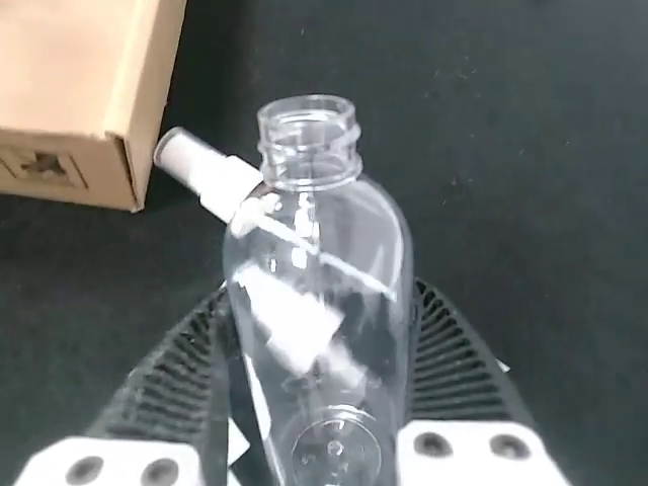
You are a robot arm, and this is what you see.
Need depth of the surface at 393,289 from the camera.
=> Estimated at 10.6 centimeters.
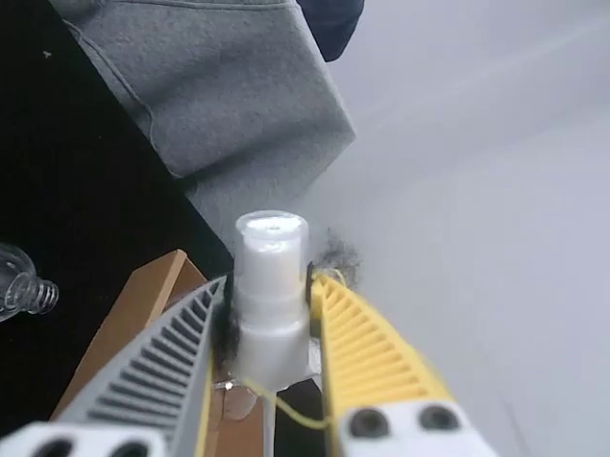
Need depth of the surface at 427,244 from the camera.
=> Estimated at 115.6 centimeters.
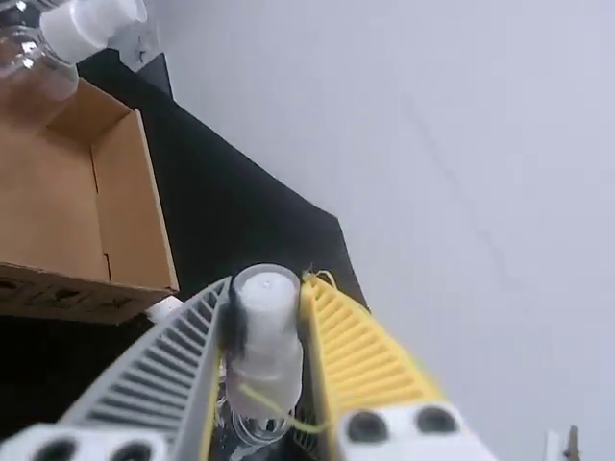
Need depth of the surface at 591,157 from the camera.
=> Estimated at 67.5 centimeters.
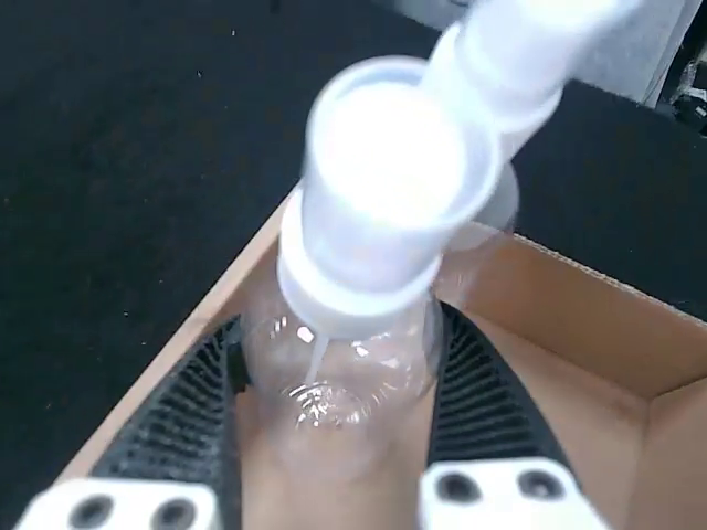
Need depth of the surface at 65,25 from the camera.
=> Estimated at 27.0 centimeters.
